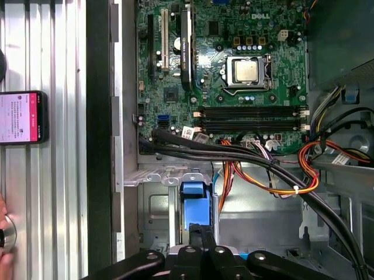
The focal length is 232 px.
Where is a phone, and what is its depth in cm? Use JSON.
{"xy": [21, 117], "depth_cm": 34.4}
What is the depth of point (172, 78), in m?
0.34
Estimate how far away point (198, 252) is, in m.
0.11
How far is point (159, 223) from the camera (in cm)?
34.6
